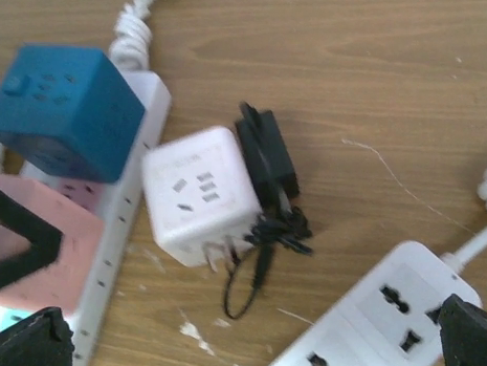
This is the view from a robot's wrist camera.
The end effector points straight at the white USB power strip at (352, 365) after shifting 4.6 centimeters to the right and 8.9 centimeters down.
With the gripper as reference, the white cube socket at (203, 207) sits to the left.
The left/right displacement of the blue cube at (63, 108) relative to the tool tip is 10.1 centimeters to the left.
Seen from the wrist camera, the blue cube at (63, 108) sits off the gripper axis vertically, at 1.5 centimeters up.
Moving straight along its axis, the tool tip reaches the level of the white cube socket at (203, 207) after 11.4 centimeters.
